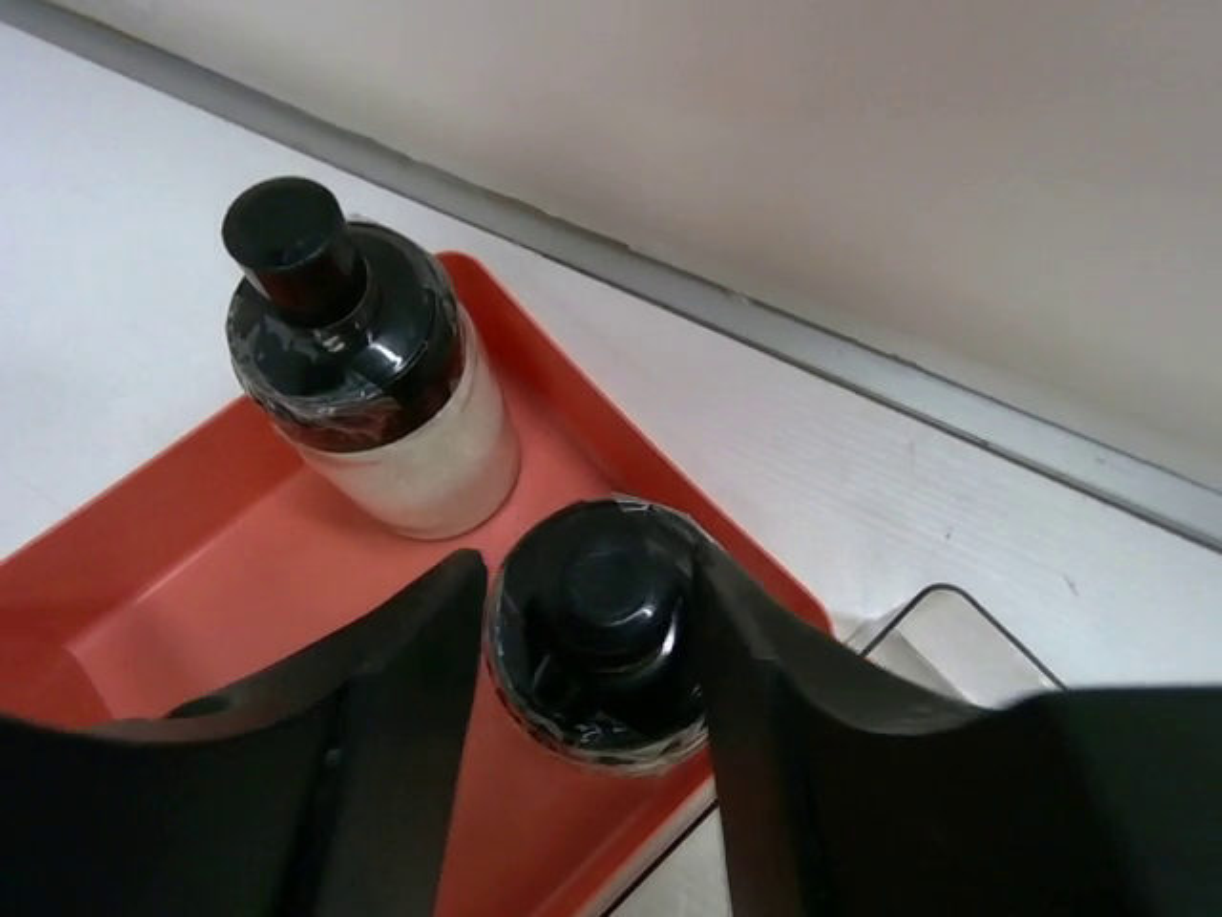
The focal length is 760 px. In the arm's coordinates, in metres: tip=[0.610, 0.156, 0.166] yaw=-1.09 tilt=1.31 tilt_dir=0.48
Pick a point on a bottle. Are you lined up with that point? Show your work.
Bottle: pixel (354, 342)
Where the gripper would land if lowered vertically: (588, 561)
Offset right in the picture ≈ -0.055 m
Offset up in the picture ≈ 0.056 m
Picture right, in the arm's axes = (cos(yaw), sin(yaw)) = (cos(-1.09), sin(-1.09)) = (0.462, -0.887)
Picture up, in the arm's axes = (-sin(yaw), cos(yaw)) = (0.887, 0.462)
Move = offset right × picture right + offset up × picture up = -0.055 × (0.462, -0.887) + 0.056 × (0.887, 0.462) = (0.024, 0.075) m
Goal = tip + move = (0.610, 0.156) + (0.024, 0.075) = (0.634, 0.231) m
Distance to move = √(0.024² + 0.075²) = 0.079 m
Lined up (within 0.02 m)? 0.079 ≥ 0.02, so no
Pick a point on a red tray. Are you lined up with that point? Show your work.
Red tray: pixel (218, 558)
Where the gripper would land if lowered vertically: (588, 561)
Offset right in the picture ≈ -0.142 m
Offset up in the picture ≈ 0.041 m
Picture right, in the arm's axes = (cos(yaw), sin(yaw)) = (cos(-1.09), sin(-1.09)) = (0.462, -0.887)
Picture up, in the arm's axes = (-sin(yaw), cos(yaw)) = (0.887, 0.462)
Move = offset right × picture right + offset up × picture up = -0.142 × (0.462, -0.887) + 0.041 × (0.887, 0.462) = (-0.029, 0.145) m
Goal = tip + move = (0.610, 0.156) + (-0.029, 0.145) = (0.581, 0.301) m
Distance to move = √((-0.029)² + 0.145²) = 0.148 m
Lined up (within 0.02 m)? 0.148 ≥ 0.02, so no
